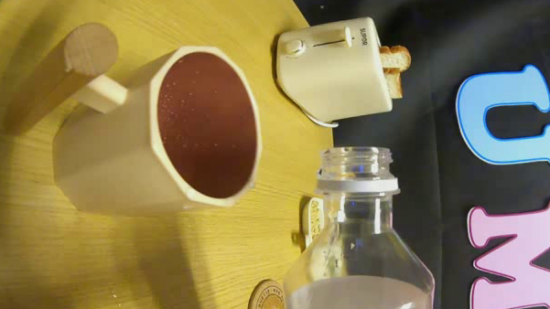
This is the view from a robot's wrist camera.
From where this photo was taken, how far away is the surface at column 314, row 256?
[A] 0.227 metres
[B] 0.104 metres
[B] 0.104 metres

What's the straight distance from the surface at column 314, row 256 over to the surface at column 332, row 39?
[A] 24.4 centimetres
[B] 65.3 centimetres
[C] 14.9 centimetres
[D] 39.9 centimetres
[D] 39.9 centimetres

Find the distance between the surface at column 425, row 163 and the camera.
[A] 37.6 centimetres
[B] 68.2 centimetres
[B] 68.2 centimetres

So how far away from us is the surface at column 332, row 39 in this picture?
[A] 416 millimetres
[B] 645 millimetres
[A] 416 millimetres

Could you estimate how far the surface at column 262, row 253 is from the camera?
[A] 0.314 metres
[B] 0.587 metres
[A] 0.314 metres

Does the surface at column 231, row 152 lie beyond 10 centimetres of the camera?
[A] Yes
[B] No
[A] Yes

